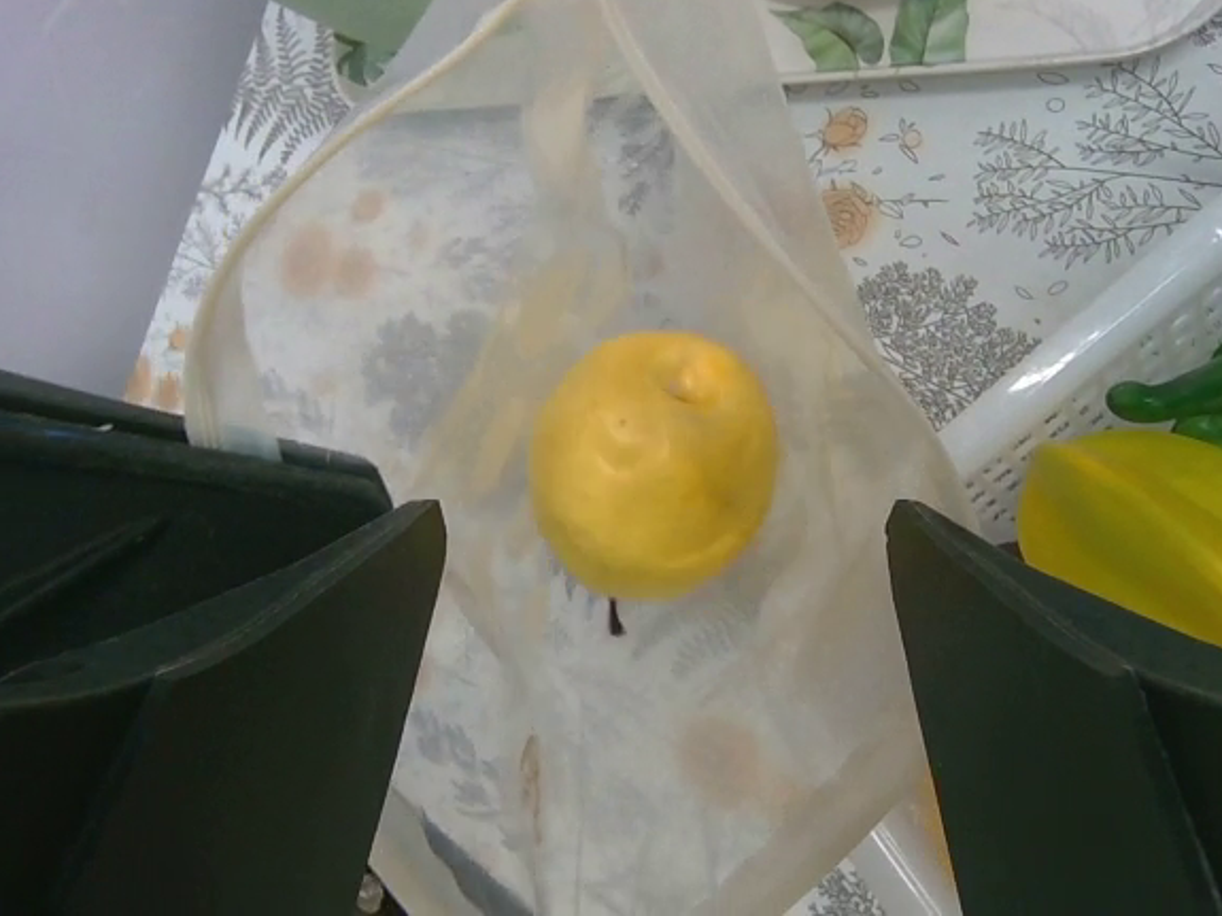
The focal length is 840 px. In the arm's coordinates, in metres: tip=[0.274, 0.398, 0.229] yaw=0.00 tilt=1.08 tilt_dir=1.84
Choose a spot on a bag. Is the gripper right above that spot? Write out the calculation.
Bag: at (572, 173)
Where the gripper would land: (902, 530)
Error right in the picture ≈ -0.151 m
Error up in the picture ≈ 0.177 m
Picture right, in the arm's axes = (cos(yaw), sin(yaw)) = (cos(0.00), sin(0.00)) = (1.000, 0.000)
Picture up, in the arm's axes = (-sin(yaw), cos(yaw)) = (0.000, 1.000)
Move = error right × picture right + error up × picture up = -0.151 × (1.000, 0.000) + 0.177 × (0.000, 1.000) = (-0.151, 0.177) m
New position = tip + move = (0.274, 0.398) + (-0.151, 0.177) = (0.123, 0.575) m
Length of the move = √((-0.151)² + 0.177²) = 0.233 m
Lined up (within 0.02 m)? 0.233 ≥ 0.02, so no
